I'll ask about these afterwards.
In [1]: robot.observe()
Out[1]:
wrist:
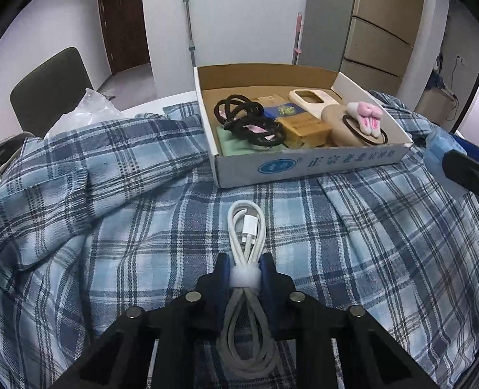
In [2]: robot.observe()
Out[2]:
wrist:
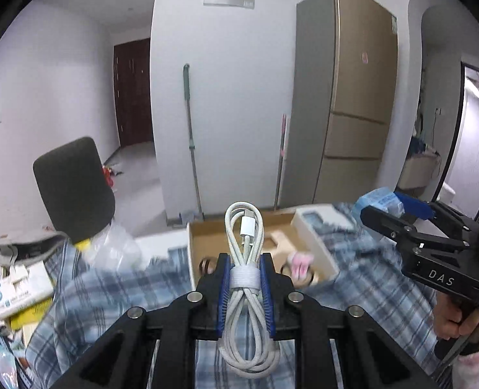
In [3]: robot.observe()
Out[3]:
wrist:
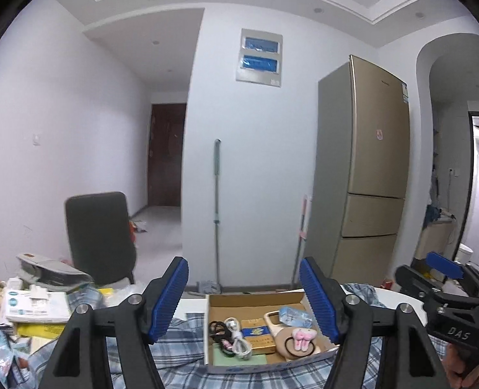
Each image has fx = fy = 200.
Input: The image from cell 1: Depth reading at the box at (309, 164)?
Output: About 15.6 centimetres.
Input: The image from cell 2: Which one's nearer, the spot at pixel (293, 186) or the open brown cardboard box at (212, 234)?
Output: The open brown cardboard box at (212, 234).
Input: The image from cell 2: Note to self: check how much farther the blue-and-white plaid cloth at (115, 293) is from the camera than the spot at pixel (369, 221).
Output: About 8.1 centimetres.
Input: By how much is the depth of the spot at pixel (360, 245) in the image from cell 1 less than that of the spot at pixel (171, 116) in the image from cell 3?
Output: 347.9 centimetres.
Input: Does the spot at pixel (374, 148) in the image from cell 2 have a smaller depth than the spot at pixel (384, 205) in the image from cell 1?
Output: No.
